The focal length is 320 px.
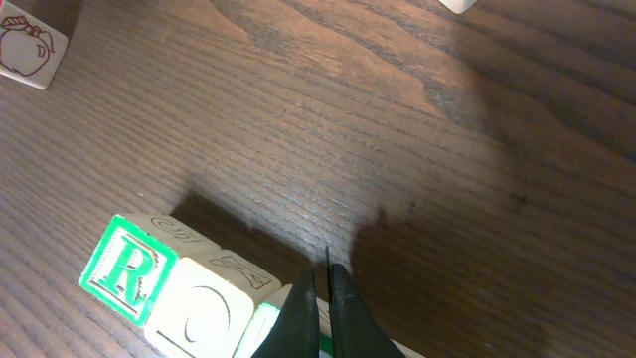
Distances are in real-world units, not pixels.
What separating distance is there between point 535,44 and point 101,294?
18.1 cm

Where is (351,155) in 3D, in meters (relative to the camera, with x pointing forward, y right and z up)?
(0.129, 0.014, 0.009)

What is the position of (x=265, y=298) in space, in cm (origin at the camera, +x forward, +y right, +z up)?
(10.5, -1.6, -4.0)

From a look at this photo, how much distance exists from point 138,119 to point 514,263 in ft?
0.551

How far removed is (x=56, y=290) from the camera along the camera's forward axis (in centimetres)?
14.7

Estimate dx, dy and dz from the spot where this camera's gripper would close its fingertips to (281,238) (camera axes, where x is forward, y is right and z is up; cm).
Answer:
(3.5, -1.3, 1.0)

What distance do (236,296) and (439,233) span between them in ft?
0.246

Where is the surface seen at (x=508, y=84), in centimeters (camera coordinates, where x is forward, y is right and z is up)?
(12.2, 7.4, 3.6)

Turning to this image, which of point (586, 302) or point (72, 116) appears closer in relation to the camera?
point (586, 302)

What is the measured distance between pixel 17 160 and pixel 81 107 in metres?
0.044

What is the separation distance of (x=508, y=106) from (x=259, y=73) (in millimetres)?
102

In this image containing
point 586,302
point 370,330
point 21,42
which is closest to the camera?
point 370,330

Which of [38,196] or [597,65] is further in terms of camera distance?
[38,196]

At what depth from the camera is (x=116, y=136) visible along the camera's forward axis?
0.152 m

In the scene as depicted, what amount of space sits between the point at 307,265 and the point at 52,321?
0.399ft

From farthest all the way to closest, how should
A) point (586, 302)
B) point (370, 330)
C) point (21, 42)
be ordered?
point (21, 42), point (586, 302), point (370, 330)

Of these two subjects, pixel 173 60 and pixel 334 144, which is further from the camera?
pixel 173 60

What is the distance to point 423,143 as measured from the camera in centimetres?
12.5

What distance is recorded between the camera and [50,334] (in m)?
0.144

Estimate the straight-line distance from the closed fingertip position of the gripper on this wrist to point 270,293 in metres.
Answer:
0.022

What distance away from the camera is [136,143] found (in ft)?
0.490

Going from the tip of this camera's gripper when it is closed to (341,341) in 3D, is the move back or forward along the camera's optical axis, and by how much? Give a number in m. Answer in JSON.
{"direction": "back", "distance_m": 0.037}

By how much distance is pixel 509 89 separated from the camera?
4.78 inches

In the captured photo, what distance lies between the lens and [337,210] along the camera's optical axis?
0.127 meters

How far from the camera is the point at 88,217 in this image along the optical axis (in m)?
0.149

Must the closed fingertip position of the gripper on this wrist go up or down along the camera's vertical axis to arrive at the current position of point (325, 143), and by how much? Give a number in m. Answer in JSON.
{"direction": "up", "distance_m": 0.049}

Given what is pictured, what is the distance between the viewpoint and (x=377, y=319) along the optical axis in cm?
11.9
